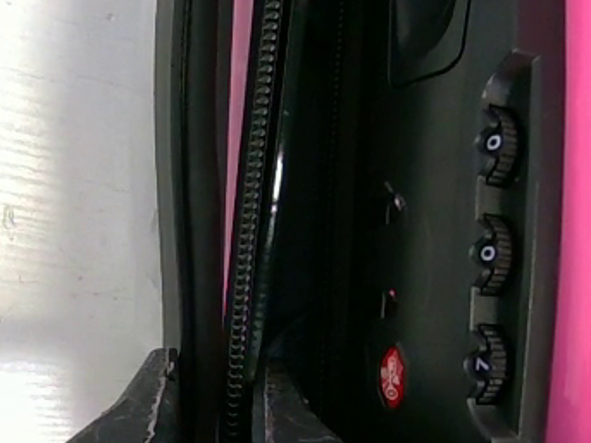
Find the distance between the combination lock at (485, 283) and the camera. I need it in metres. 0.110 m
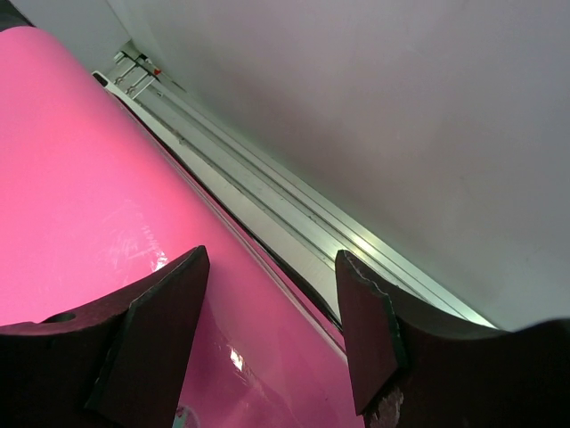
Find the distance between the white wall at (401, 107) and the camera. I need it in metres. 0.214 m
